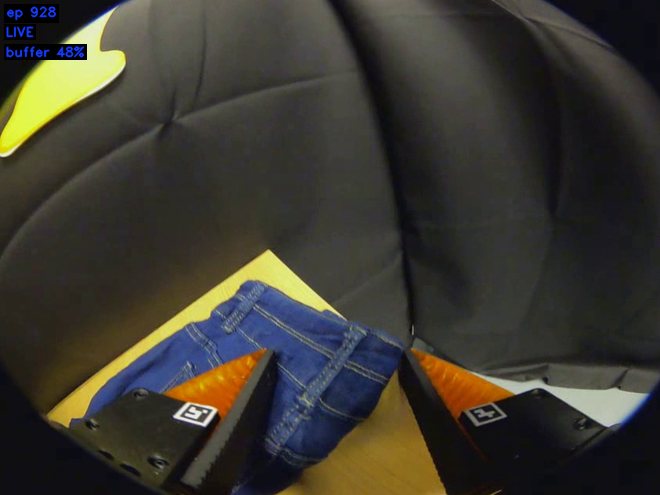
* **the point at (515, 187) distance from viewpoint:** 293mm.
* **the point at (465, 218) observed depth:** 368mm.
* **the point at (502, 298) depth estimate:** 385mm.
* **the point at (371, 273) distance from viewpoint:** 424mm.
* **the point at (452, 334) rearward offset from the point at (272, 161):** 251mm.
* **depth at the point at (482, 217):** 348mm.
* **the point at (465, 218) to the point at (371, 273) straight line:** 190mm.
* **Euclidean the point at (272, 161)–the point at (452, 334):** 530mm.
